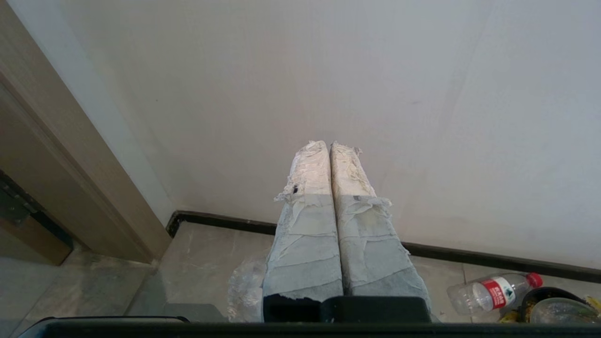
what depth is the point at (219, 168) at
Use millimetres.
Answer: 726
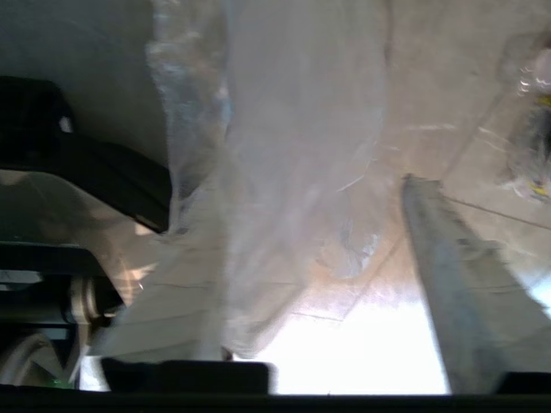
what depth is the point at (546, 233) at
Use millimetres.
Answer: 798
